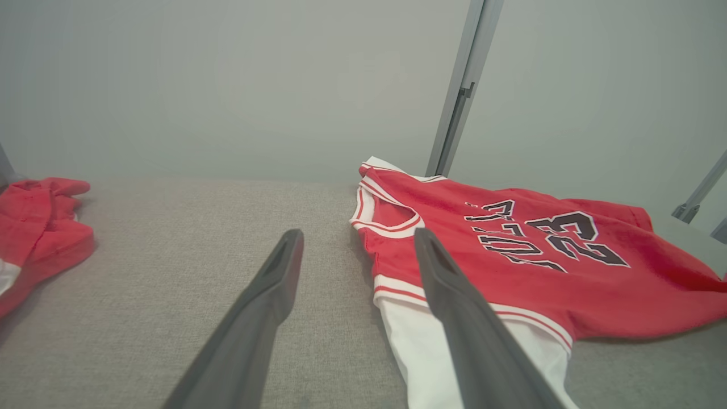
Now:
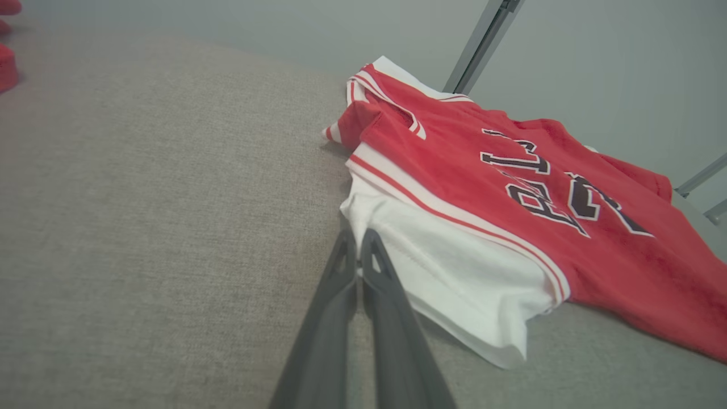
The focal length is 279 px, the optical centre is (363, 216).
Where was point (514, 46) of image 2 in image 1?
[479, 122]
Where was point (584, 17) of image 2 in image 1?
[532, 87]
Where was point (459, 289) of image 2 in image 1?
[442, 364]
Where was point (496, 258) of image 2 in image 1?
hidden
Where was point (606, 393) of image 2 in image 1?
out of view
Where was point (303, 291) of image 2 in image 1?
[317, 385]
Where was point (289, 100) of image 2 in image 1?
[294, 221]
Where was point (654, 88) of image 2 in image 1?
[618, 125]
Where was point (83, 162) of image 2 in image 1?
[150, 307]
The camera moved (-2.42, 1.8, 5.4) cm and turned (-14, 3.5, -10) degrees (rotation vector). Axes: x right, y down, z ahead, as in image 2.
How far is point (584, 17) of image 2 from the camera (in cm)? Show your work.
Same point in image 1: (532, 87)
Lens distortion: too large to triangulate
Estimated depth ≈ 54.3 cm
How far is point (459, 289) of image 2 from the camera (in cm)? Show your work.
Same point in image 1: (442, 364)
Lens distortion: small
Without the rotation = (442, 364) rotated by (14, -3.5, 10) degrees = (399, 293)
Disparity in x = 399 - 459 = -60 px
Pixels from centre = 399 - 363 = 36 px
Depth = (focal length × move right - pixels from centre × move ahead) / disparity = (279 × (-2.42) - 36 × 5.4) / (-60) = (-675.18 - 194.4) / (-60) = -869.58 / (-60) = 14.5 cm
